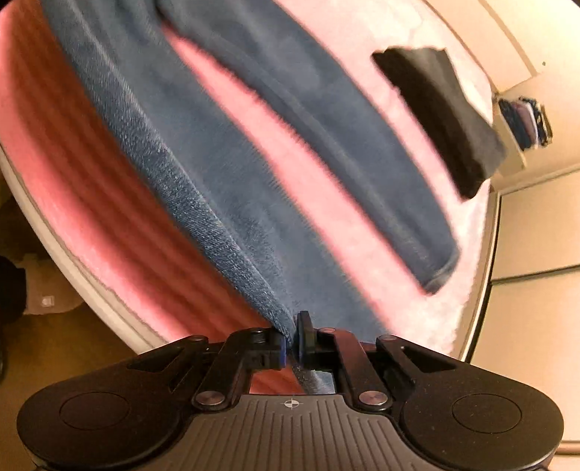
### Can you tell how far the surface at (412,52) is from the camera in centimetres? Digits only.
42.9

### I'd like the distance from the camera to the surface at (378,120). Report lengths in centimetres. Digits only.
35.6

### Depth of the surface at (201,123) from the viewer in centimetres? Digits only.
23.0

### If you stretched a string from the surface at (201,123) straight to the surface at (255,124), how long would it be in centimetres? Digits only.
5.6

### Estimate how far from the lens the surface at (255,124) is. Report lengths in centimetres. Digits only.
26.2

